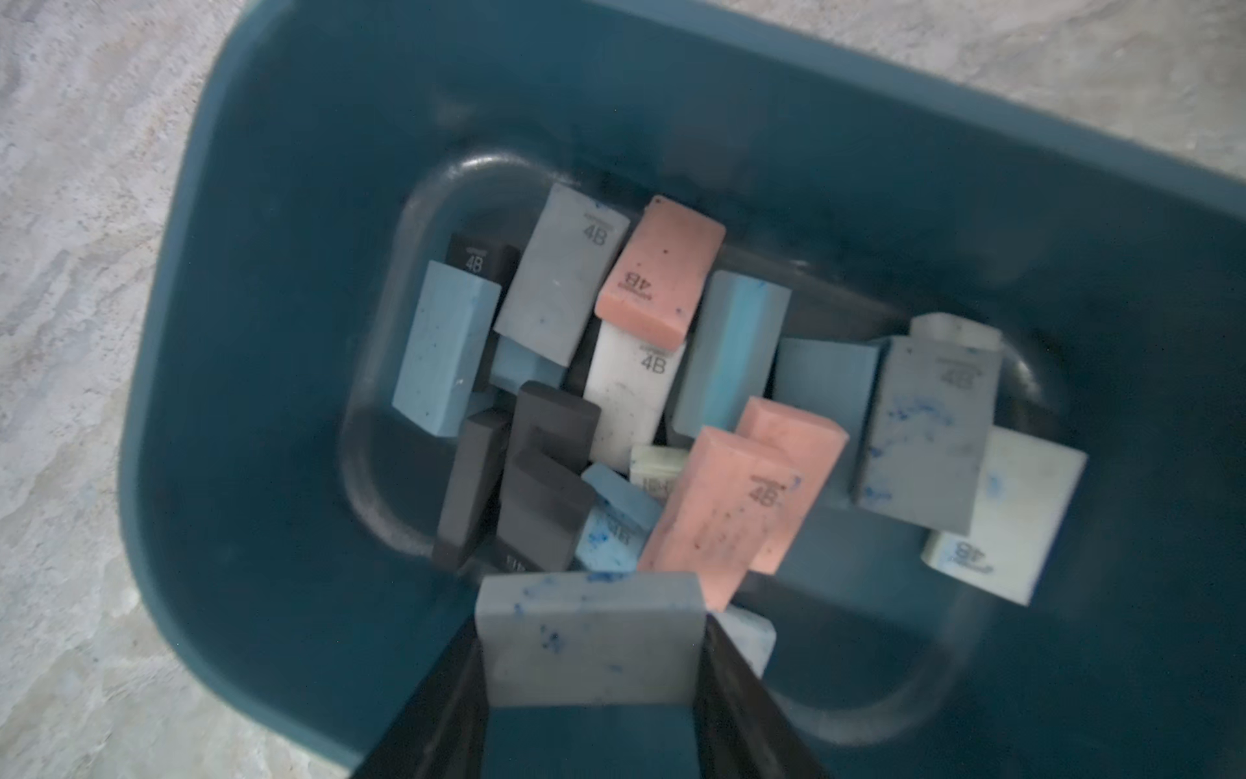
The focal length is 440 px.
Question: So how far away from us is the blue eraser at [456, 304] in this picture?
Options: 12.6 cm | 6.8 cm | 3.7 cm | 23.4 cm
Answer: 12.6 cm

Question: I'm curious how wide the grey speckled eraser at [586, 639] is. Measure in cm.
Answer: 2.5 cm

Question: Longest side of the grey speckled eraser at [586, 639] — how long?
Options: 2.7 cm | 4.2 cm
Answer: 4.2 cm

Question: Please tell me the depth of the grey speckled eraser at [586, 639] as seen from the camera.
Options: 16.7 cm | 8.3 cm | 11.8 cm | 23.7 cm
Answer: 8.3 cm

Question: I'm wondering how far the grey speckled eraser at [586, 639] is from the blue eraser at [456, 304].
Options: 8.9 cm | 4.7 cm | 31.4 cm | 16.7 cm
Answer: 8.9 cm

